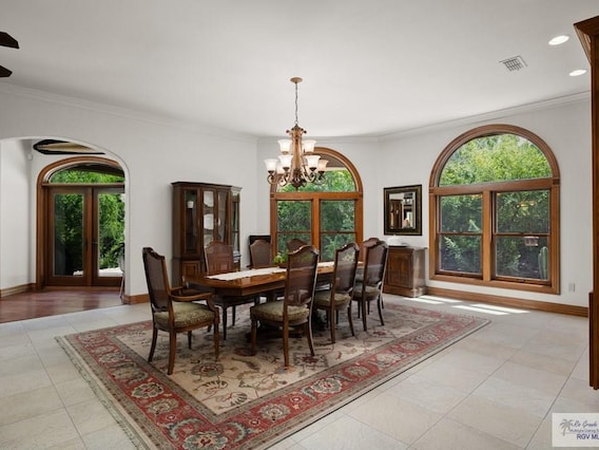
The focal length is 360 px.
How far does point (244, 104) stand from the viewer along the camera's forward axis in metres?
5.14

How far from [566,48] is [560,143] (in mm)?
1956

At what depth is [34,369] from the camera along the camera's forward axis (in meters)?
3.05

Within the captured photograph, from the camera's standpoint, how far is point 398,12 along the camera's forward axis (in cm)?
291

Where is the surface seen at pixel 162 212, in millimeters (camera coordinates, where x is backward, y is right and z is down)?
(-5867, -2250, -200)

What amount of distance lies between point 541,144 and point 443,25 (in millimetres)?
3152

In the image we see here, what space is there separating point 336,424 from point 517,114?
5.32 meters

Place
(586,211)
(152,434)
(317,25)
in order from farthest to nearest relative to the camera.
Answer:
(586,211) > (317,25) > (152,434)

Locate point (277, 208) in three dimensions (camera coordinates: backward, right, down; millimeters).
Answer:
(-7255, -441, -331)

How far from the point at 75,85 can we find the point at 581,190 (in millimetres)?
6746

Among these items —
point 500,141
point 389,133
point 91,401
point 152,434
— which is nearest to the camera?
point 152,434

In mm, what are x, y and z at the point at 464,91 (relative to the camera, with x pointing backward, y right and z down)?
(-4715, 2149, -1739)

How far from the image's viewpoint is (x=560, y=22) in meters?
3.10

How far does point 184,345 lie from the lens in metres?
3.62

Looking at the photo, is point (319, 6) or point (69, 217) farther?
point (69, 217)

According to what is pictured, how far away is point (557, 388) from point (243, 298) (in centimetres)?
273

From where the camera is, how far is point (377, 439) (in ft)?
6.85

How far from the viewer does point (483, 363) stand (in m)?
3.23

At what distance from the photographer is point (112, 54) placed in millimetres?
3586

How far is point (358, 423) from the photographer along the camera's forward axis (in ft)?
7.42

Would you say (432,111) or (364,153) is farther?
(364,153)

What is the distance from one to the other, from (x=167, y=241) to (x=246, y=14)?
4014 mm

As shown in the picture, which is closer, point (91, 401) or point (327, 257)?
point (91, 401)
